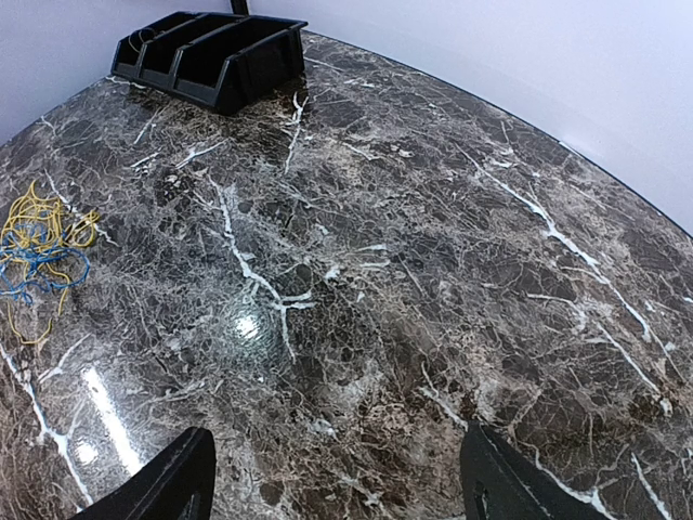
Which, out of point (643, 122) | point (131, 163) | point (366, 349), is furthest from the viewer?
point (131, 163)

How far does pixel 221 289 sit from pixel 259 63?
308mm

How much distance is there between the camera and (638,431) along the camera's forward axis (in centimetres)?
19.3

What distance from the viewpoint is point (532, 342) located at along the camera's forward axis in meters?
0.25

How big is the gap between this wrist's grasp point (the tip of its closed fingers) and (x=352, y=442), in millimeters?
140

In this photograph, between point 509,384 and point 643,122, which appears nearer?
point 509,384

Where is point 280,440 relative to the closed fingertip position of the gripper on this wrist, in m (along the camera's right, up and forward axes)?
(-0.037, -0.065, 0.128)

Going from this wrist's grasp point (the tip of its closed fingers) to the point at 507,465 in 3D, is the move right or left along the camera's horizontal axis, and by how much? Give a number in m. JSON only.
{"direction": "right", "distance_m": 0.038}

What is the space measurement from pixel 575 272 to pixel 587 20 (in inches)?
11.19

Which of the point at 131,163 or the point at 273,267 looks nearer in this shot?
the point at 273,267

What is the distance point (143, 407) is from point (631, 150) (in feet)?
1.84

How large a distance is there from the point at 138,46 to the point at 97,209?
16.34 inches

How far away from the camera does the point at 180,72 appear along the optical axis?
0.44 metres

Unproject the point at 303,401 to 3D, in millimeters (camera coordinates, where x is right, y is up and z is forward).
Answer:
(-22, -94, 236)

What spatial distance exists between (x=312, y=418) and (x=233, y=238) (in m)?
0.17

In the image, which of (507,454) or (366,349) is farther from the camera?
(366,349)

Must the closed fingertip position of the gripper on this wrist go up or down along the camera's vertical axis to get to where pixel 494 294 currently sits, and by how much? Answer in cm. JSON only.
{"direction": "up", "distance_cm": 2.6}

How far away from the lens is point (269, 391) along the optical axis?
241 millimetres

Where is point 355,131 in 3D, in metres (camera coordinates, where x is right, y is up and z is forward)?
(0.022, 0.146, 0.403)

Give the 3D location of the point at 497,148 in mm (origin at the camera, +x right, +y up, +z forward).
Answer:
(180, 125, 376)

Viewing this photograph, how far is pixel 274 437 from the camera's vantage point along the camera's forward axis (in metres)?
0.22

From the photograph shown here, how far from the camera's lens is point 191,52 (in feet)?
1.44

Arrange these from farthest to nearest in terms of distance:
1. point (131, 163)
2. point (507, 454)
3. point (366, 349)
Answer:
point (131, 163), point (366, 349), point (507, 454)

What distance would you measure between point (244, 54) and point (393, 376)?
39.1 cm

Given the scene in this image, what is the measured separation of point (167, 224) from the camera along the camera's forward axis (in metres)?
0.34

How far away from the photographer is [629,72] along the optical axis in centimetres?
28.2

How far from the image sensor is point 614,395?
0.21m
